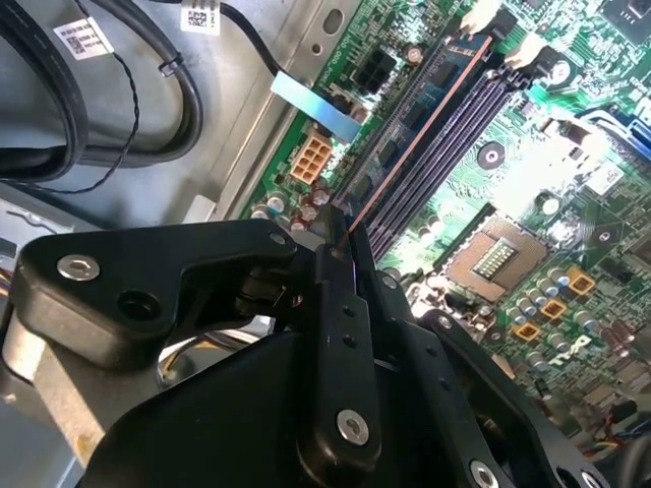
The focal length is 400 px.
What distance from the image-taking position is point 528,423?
0.284 ft

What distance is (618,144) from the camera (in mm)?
170

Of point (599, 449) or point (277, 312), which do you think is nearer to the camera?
point (277, 312)

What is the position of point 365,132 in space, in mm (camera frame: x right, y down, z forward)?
(17, -45, 163)

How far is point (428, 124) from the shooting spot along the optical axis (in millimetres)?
160

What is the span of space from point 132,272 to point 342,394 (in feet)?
0.14

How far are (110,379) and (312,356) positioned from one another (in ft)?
0.11

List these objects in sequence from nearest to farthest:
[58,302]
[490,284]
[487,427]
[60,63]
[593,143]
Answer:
1. [58,302]
2. [487,427]
3. [60,63]
4. [593,143]
5. [490,284]

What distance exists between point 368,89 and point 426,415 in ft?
0.39

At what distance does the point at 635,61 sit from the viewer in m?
0.15

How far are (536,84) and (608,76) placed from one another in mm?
28

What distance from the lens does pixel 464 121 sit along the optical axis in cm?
16.0

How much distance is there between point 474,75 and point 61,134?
0.575ft

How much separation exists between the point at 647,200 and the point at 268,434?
0.671 ft

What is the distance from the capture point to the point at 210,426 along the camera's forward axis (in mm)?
60

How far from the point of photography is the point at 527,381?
0.796ft

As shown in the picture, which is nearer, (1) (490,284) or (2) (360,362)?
(2) (360,362)

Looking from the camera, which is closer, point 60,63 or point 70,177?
point 60,63

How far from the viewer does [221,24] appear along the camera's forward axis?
6.24 inches

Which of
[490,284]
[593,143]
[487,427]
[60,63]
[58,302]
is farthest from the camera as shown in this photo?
[490,284]

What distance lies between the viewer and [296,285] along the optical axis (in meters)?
0.11

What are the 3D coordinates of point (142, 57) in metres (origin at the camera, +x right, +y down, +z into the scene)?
(-0.075, -0.077, 0.164)

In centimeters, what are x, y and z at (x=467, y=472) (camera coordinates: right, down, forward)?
(2.3, 3.6, 6.3)
